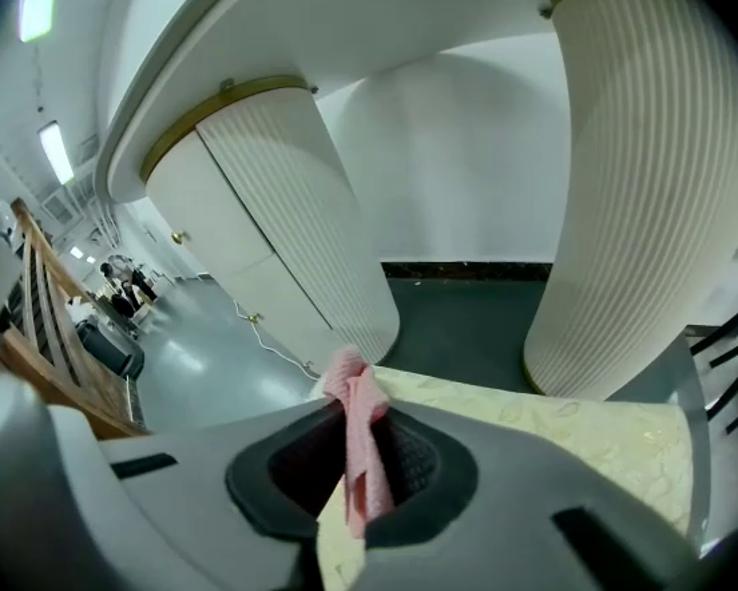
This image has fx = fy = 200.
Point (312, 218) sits three hundred twenty-seven millimetres from the camera.
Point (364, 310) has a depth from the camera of five hundred seven millimetres.
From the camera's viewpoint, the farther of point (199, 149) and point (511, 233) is point (511, 233).
